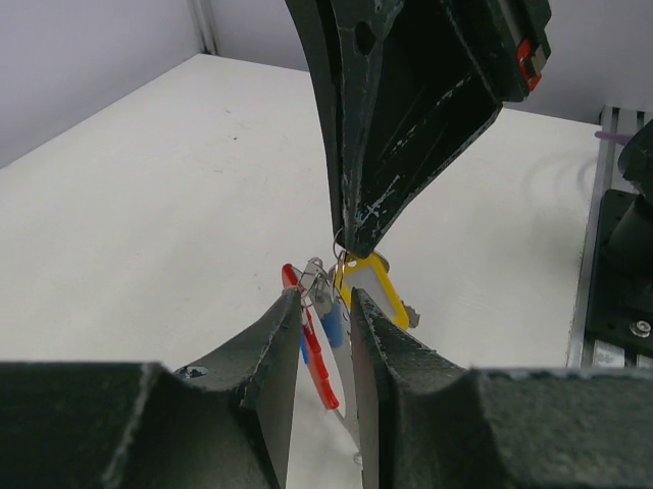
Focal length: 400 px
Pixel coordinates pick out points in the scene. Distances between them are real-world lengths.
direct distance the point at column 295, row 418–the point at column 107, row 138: 50 centimetres
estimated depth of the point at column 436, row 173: 16 centimetres
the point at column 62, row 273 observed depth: 40 centimetres
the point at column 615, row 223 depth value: 40 centimetres
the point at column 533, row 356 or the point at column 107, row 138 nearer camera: the point at column 533, row 356
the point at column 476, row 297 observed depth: 36 centimetres
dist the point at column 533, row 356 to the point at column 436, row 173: 23 centimetres
